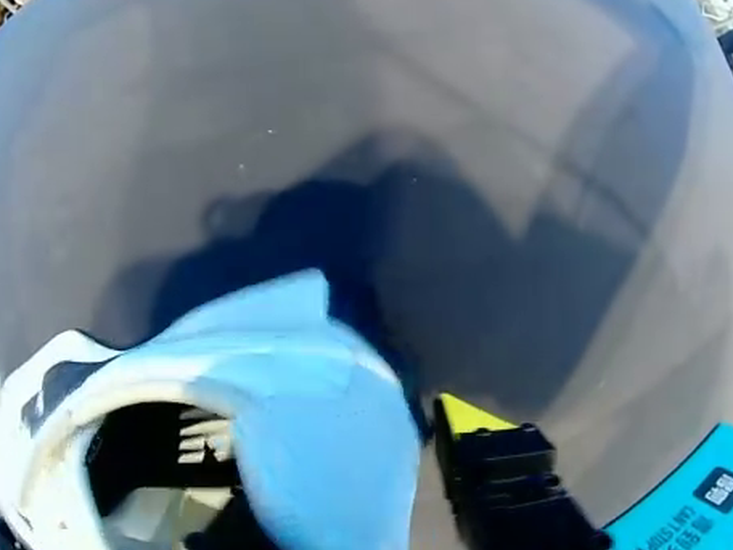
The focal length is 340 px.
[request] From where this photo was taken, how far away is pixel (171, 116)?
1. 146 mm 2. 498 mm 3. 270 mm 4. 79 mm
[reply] 1. 146 mm
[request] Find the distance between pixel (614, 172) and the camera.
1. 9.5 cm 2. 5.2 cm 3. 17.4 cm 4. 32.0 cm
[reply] 3. 17.4 cm
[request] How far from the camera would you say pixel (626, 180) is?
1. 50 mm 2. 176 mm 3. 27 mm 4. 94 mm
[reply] 2. 176 mm
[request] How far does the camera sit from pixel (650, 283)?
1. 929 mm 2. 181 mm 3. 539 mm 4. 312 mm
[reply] 2. 181 mm
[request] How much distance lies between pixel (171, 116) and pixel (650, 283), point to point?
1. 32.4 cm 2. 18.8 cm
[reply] 1. 32.4 cm
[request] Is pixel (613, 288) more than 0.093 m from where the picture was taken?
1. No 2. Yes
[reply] 2. Yes
